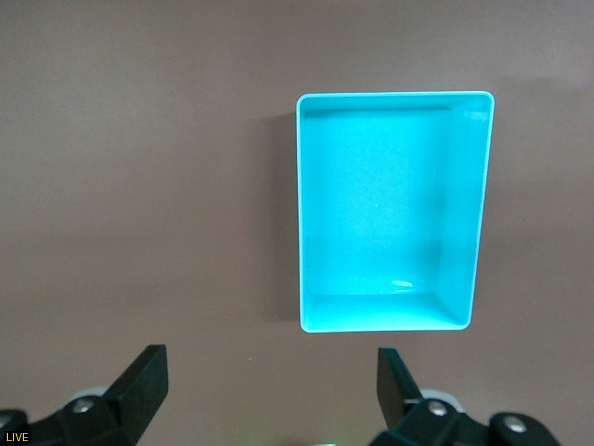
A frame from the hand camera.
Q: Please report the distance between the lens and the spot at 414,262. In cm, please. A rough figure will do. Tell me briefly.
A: That's 58 cm.
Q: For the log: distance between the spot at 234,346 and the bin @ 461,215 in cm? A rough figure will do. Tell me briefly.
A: About 42 cm apart.
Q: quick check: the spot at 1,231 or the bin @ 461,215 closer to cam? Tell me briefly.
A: The bin @ 461,215 is the nearer one.
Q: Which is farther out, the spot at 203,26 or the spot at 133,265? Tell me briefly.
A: The spot at 133,265 is more distant.
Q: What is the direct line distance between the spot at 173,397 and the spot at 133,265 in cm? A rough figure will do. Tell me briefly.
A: Roughly 26 cm.
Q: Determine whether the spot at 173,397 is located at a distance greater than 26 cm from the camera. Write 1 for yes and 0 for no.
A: 1
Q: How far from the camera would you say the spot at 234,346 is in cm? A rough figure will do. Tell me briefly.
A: Somewhere near 62 cm.
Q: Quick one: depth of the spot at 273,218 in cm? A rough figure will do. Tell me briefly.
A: 57 cm or so.
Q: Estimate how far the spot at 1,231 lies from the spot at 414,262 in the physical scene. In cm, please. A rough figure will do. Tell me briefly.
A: Estimated: 67 cm.
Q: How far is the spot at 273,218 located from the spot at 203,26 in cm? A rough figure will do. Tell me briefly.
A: Approximately 29 cm.
